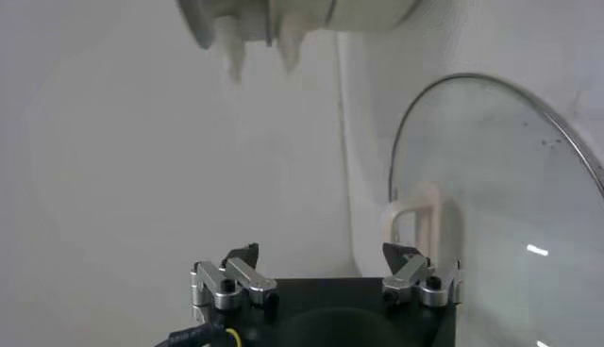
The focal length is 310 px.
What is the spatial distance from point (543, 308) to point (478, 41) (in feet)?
0.613

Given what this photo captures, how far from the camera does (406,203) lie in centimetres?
25.8

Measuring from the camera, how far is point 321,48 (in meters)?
0.609

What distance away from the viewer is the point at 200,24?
277 mm

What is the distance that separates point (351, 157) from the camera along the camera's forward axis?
59.9 centimetres

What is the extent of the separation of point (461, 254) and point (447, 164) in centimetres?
8.1

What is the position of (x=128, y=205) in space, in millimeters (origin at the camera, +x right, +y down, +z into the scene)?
(-352, 57, 616)

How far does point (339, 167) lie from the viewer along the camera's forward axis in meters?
0.651

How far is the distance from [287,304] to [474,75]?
0.212 m

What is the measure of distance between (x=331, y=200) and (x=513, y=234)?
1.500 feet

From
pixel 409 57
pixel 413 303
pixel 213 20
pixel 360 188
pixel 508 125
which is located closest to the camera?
pixel 413 303

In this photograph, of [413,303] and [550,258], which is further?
[550,258]

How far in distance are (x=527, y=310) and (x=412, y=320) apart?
4.95 inches

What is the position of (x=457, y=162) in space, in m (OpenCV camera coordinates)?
(0.132, -0.012, 0.267)

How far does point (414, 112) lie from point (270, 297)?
0.828 feet

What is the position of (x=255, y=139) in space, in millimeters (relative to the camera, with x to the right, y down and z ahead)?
(-100, -75, 624)

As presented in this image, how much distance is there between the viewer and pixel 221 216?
25.27 inches

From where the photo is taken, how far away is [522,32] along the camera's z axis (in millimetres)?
188

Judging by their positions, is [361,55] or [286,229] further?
[286,229]

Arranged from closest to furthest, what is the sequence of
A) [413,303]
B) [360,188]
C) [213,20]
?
1. [413,303]
2. [213,20]
3. [360,188]

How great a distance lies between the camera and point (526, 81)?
19.1 centimetres

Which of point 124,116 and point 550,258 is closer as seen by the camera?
point 550,258

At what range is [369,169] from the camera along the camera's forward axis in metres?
0.503
